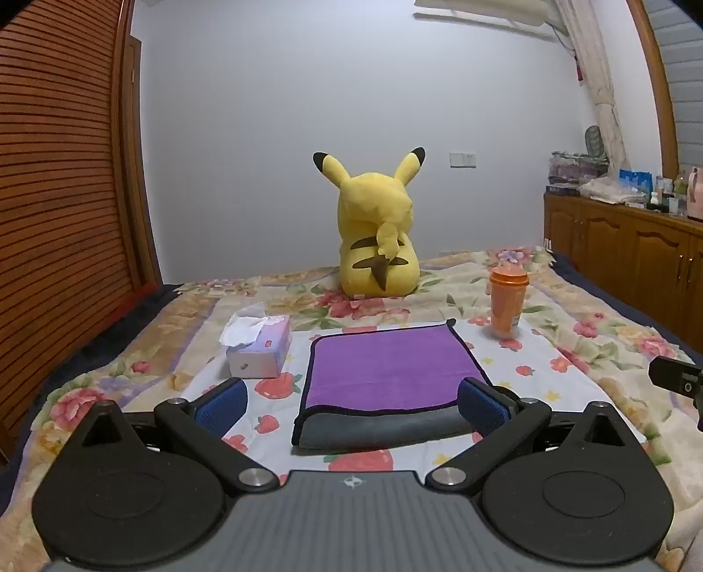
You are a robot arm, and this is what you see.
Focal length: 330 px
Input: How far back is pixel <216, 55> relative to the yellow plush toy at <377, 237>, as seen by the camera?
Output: around 0.566 meters
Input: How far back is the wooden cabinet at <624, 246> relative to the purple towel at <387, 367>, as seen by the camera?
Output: around 0.619 meters
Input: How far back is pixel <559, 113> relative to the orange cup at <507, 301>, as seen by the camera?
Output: around 1.029 meters
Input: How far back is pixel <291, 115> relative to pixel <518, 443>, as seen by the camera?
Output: around 1.560 meters
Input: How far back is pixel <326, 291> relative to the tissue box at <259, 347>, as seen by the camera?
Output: around 0.494 meters
